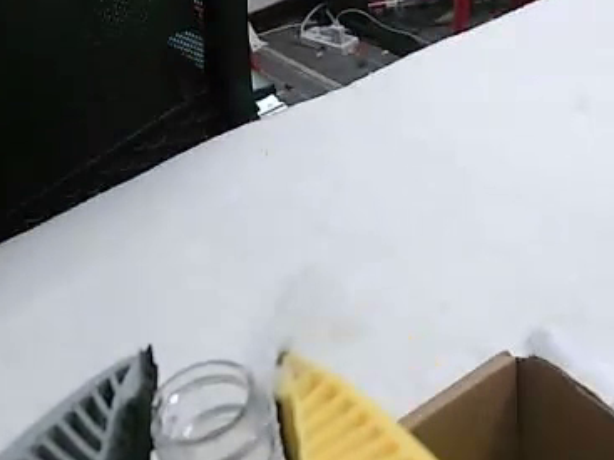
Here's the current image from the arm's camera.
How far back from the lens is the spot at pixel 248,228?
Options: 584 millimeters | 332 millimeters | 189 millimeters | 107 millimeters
332 millimeters
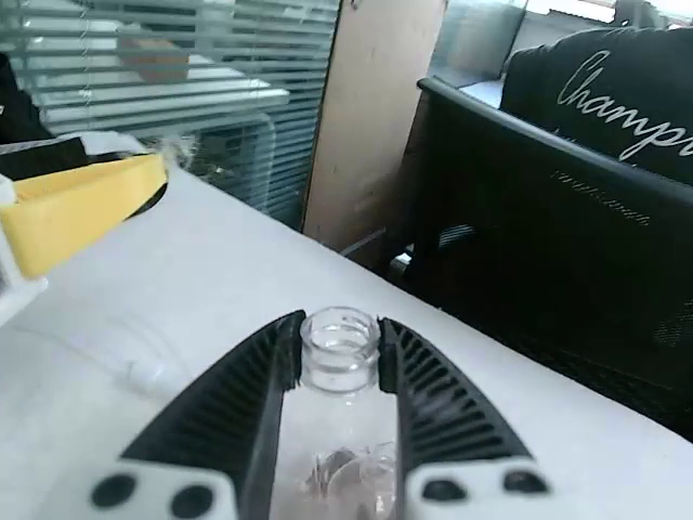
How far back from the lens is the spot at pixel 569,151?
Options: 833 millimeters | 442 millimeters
442 millimeters
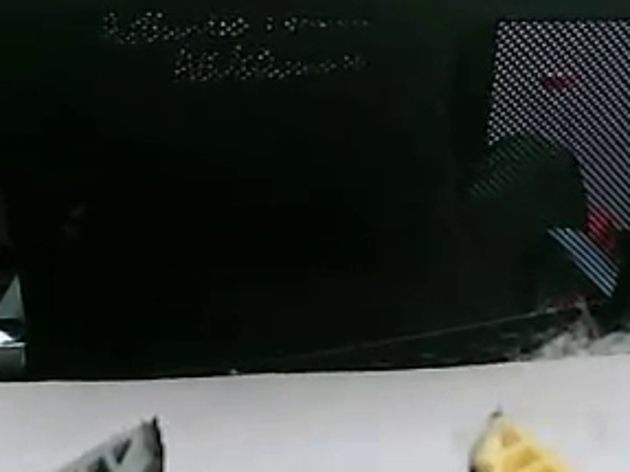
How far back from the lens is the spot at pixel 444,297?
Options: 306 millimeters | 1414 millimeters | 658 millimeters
658 millimeters
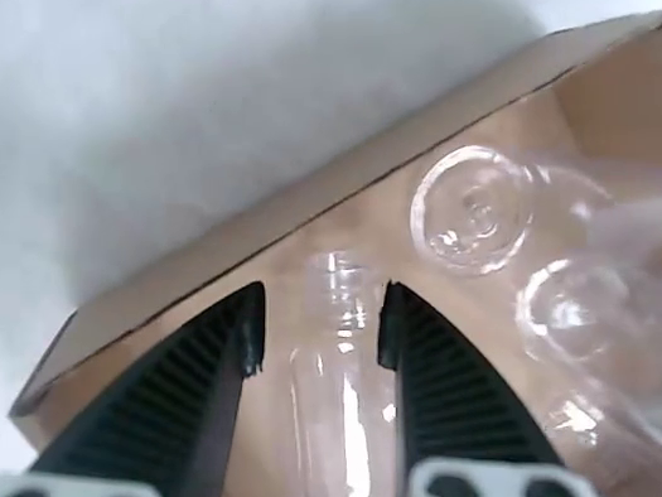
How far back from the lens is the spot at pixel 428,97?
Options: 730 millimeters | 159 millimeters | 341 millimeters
159 millimeters
